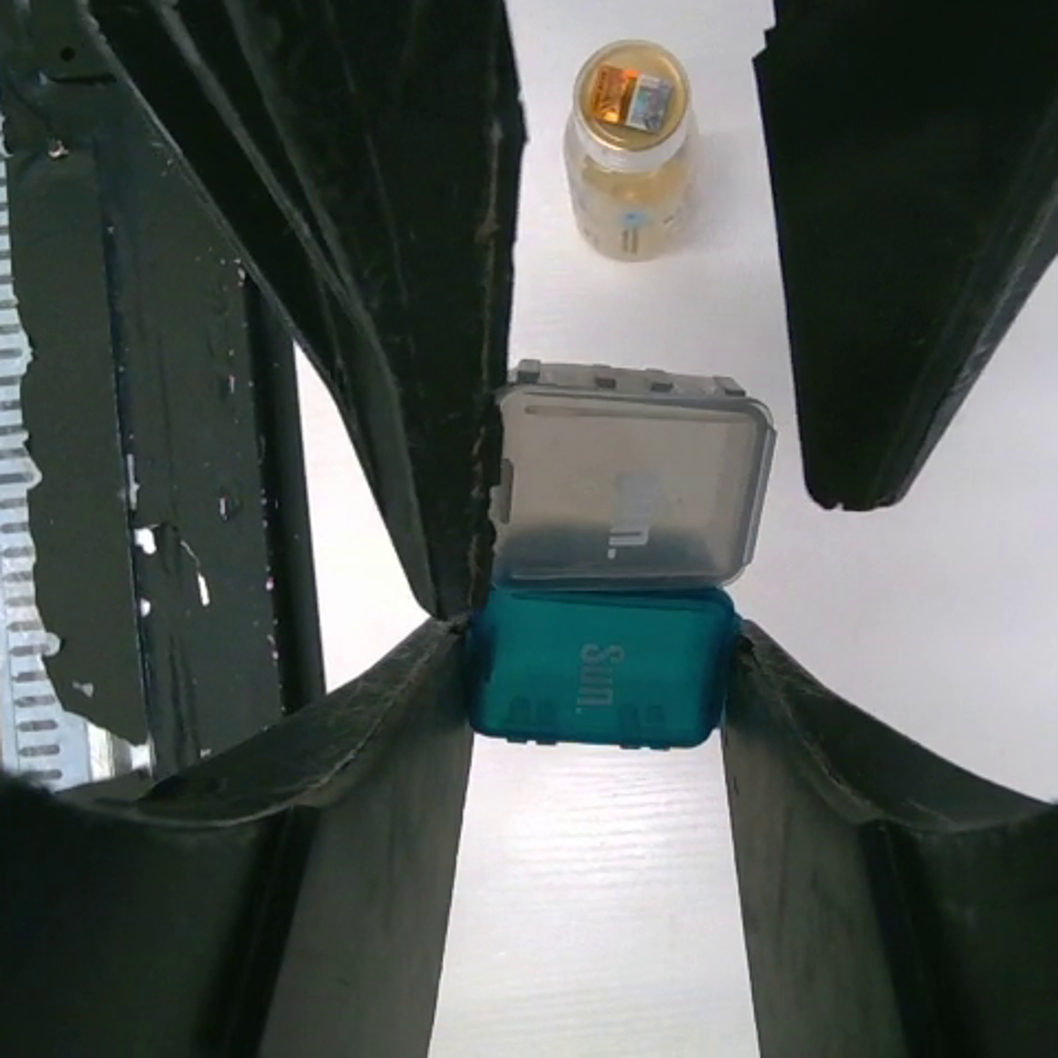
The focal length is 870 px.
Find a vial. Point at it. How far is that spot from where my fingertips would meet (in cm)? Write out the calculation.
Where the fingertips would meet: pixel (597, 632), depth ≈ 14.9 cm
Vial: pixel (633, 133), depth ≈ 28.4 cm
Ahead = object depth − fingertip depth = 28.4 − 14.9 = 13.5 cm
Right of the fingertips ≈ 0.9 cm
Down from the fingertips ≈ -14.8 cm
Distance = √(ahead² + right² + down²) = √(13.5² + 0.9² + (-14.8)²) = 20.1 cm
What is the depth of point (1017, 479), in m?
0.373
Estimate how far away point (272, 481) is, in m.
0.381
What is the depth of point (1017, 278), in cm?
9.5
